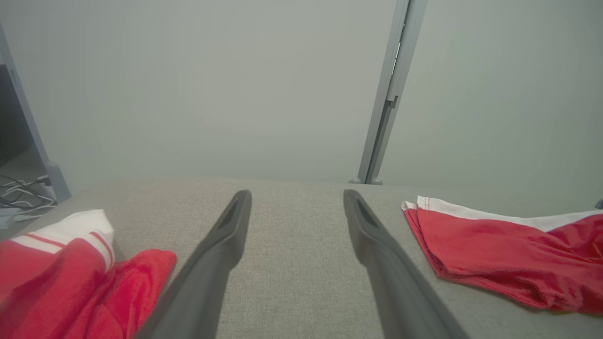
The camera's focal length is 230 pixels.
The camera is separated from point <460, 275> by 23 cm.
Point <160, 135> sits 63 cm from the camera.
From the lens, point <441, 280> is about 24 cm away.
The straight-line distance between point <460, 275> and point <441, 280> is 2 cm.
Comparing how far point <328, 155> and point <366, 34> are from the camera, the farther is point <328, 155>.
